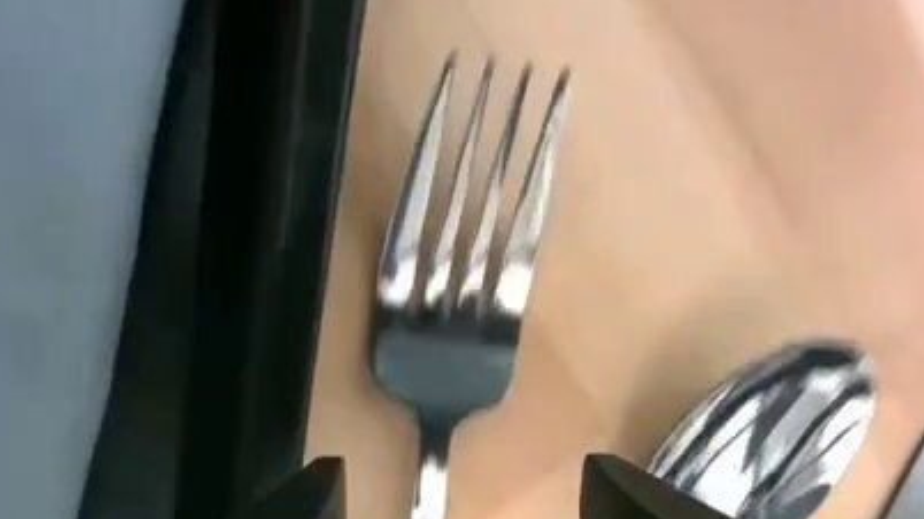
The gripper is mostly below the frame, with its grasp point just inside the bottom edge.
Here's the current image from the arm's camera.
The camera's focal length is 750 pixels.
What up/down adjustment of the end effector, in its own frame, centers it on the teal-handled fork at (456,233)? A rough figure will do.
3 centimeters up
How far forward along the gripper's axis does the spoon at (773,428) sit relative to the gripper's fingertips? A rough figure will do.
approx. 4 centimeters
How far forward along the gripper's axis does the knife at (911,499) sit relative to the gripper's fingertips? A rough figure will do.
approx. 5 centimeters
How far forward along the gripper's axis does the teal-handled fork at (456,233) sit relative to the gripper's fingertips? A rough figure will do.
approx. 4 centimeters
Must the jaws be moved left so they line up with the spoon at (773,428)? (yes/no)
no
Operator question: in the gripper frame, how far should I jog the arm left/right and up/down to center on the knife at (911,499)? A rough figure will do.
10 centimeters to the right, 3 centimeters down
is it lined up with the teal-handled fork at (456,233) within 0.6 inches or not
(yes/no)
no
